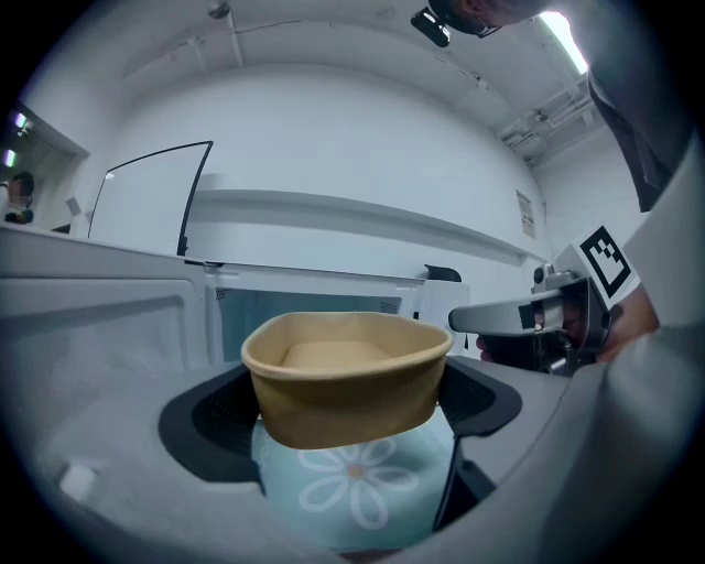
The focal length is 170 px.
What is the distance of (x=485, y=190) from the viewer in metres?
1.19

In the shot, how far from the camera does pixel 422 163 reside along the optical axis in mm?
1034

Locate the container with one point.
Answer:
(346, 375)

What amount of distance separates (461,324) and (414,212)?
1.02m

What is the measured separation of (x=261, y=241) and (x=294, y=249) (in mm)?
211

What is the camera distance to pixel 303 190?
2.779 feet

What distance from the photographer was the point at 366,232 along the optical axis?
1065 millimetres

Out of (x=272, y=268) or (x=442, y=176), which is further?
(x=442, y=176)

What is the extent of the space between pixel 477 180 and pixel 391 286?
1.69 metres

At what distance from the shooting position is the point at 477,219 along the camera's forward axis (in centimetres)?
113.8

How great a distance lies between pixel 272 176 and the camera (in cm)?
81.0

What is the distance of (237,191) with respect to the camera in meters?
0.77

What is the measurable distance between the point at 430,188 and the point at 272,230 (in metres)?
1.10

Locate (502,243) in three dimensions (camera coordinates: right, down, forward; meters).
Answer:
(1.466, -0.352, 1.282)

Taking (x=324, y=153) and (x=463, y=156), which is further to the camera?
(x=463, y=156)

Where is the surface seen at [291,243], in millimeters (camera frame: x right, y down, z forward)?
(-371, -218, 961)

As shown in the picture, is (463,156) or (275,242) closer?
(275,242)

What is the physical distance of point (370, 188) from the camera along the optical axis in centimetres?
93.6
